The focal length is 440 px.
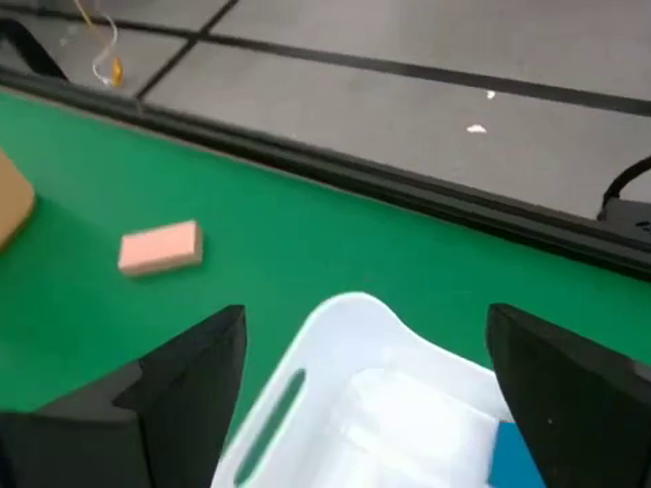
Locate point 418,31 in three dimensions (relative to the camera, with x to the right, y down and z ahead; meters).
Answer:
(0.383, -0.875, 1.816)

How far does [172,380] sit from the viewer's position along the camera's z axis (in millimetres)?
67

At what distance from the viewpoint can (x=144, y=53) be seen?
2164 mm

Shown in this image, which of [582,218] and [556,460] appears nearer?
[556,460]

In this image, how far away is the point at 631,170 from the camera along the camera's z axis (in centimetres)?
100.3

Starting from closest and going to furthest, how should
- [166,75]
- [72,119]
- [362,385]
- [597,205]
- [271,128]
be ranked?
[362,385] → [72,119] → [597,205] → [271,128] → [166,75]

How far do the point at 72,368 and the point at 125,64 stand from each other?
2.237 metres

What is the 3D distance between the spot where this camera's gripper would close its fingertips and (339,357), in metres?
0.126

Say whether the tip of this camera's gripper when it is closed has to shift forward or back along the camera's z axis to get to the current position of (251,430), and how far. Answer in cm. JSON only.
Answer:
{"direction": "forward", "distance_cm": 7.2}

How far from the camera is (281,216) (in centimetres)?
33.5

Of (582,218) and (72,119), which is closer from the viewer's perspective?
(582,218)

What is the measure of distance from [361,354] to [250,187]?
17.8 cm

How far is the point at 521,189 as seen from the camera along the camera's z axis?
4.319 feet

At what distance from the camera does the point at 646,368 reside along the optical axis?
71 mm

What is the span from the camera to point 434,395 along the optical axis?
0.788ft

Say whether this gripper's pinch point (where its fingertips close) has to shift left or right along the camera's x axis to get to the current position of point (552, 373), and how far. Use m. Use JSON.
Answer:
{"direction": "right", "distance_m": 0.031}

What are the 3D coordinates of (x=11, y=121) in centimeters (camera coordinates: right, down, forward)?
(-35.1, -13.7, 48.6)

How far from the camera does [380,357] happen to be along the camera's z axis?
0.805 feet

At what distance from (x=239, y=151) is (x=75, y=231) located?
157mm

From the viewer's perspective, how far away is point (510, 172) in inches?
53.43

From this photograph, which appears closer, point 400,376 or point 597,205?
point 400,376

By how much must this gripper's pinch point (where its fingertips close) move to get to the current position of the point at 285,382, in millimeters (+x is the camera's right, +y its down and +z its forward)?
(-27, 42, 83)

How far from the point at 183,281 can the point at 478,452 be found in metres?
0.221

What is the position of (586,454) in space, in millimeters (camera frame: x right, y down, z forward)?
(43, 34, 71)

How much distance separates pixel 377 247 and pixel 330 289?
0.044 metres

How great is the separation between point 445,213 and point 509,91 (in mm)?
1448

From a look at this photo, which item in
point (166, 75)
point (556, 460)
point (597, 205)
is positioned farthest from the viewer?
point (166, 75)
